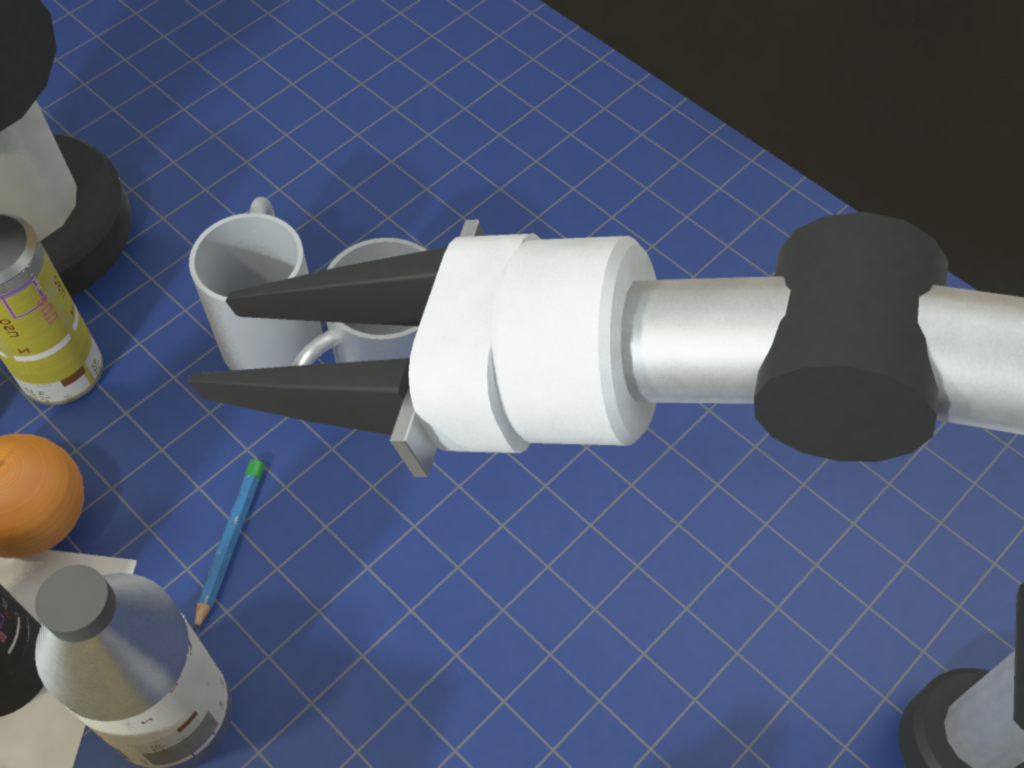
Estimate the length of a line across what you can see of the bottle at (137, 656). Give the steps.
Physical span: about 6.4 cm
Edges: (81, 719), (179, 610)
Span in pixels = sqrt((179 - 81)^2 + (719 - 610)^2) = 147 px
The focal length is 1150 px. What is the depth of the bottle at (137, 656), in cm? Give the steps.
Distance from the camera = focal length * physical span / span in pixels = 1150 * 6.4 / 147 = 50.1 cm
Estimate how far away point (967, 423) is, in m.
0.351
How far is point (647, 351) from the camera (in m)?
0.368
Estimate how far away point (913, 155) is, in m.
1.756
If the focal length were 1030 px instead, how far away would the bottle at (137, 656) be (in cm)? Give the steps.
Distance from the camera = focal length * physical span / span in pixels = 1030 * 6.4 / 147 = 44.8 cm
